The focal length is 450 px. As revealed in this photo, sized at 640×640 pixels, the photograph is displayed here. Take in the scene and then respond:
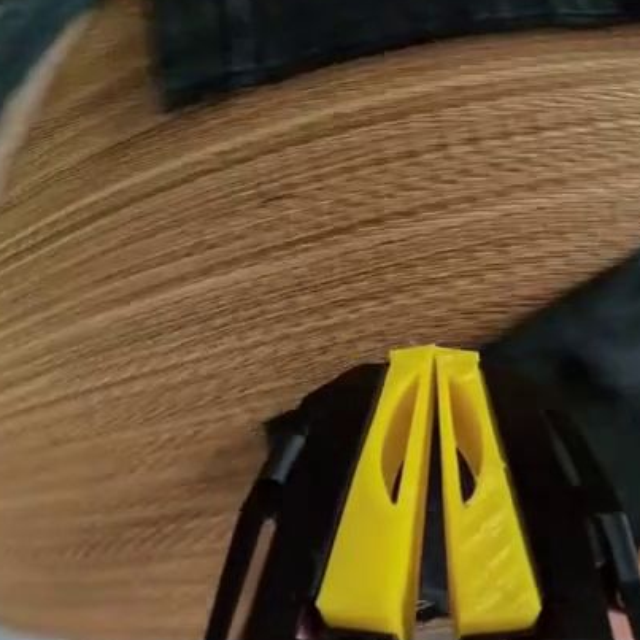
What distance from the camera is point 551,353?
9.05 inches

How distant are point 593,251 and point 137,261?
275 millimetres

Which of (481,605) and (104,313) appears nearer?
(481,605)

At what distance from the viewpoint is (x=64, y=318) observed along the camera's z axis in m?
0.291

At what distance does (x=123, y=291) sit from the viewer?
280 millimetres

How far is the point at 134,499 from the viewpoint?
0.298m

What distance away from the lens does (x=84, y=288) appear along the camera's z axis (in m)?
0.285

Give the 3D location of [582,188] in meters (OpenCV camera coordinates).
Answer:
(0.146, -0.080, 0.221)

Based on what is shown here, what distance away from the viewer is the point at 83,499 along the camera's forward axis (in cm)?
30.7

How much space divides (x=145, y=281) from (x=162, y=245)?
25 millimetres

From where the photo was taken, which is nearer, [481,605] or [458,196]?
[481,605]

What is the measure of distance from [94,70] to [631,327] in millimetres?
385

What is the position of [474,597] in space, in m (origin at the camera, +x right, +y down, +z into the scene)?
(0.022, 0.043, 0.058)

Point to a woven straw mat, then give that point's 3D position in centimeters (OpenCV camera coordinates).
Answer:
[307,239], at (-0.8, -4.6, 25.5)

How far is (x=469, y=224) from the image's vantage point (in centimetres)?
23.6

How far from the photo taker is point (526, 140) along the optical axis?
225 mm

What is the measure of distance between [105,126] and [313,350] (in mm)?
201

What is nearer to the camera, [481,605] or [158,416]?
[481,605]
